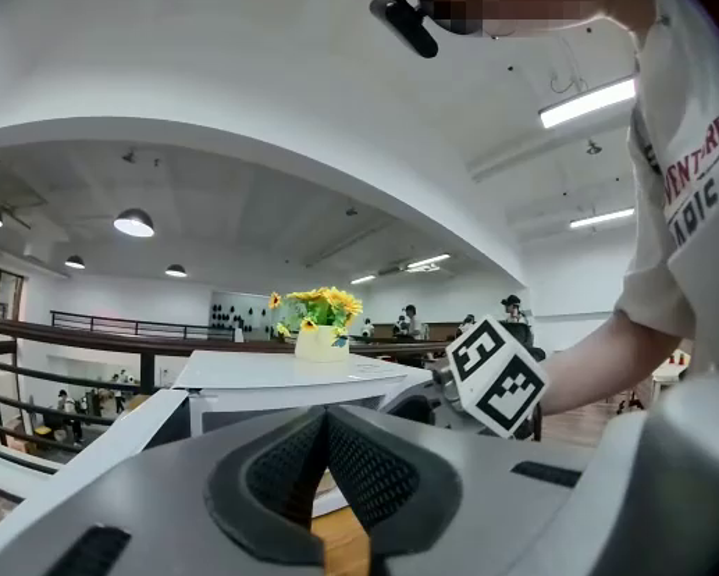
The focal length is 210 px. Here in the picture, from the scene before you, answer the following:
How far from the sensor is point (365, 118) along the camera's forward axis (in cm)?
165.5

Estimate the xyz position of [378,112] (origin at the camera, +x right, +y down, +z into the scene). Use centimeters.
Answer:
(24.3, -175.9, 179.7)

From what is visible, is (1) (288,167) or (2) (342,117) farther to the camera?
(2) (342,117)

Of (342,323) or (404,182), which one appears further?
(404,182)

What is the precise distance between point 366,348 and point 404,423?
4.280ft

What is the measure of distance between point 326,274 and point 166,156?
4.17 metres

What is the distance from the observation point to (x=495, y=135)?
228.2cm

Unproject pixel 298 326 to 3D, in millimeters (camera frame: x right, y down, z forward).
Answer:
(-126, 79, 416)

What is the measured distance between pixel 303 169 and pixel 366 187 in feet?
1.58

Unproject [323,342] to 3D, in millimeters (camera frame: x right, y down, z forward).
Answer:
(-71, 110, 405)

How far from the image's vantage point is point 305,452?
0.08 m

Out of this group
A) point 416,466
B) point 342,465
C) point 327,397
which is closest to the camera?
point 416,466

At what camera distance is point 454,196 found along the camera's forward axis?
2.39m

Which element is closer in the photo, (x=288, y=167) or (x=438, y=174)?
(x=288, y=167)

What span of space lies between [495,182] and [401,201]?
7.849 feet

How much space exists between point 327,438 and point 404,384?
29.3 centimetres

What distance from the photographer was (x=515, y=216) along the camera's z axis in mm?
3670

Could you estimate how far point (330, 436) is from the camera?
91 millimetres

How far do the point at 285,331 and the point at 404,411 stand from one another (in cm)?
27.5

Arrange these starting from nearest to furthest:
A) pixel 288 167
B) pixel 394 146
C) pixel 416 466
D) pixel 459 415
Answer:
pixel 416 466 → pixel 459 415 → pixel 288 167 → pixel 394 146

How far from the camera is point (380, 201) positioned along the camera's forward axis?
1.69 meters

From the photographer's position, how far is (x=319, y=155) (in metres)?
1.27

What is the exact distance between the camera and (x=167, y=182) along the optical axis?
2236 mm
